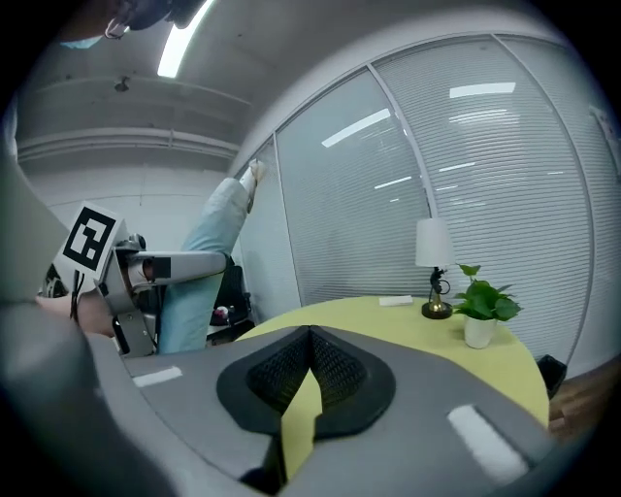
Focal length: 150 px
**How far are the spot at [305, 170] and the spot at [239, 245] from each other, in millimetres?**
roughly 1493 millimetres

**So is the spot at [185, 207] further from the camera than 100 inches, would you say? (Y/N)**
N

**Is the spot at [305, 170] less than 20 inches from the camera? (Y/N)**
N

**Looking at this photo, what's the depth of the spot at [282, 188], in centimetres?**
roughly 132.5 centimetres

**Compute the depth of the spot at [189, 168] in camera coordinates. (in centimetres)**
roughly 171.8 centimetres

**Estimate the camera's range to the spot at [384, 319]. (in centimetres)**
roughly 54.2 centimetres

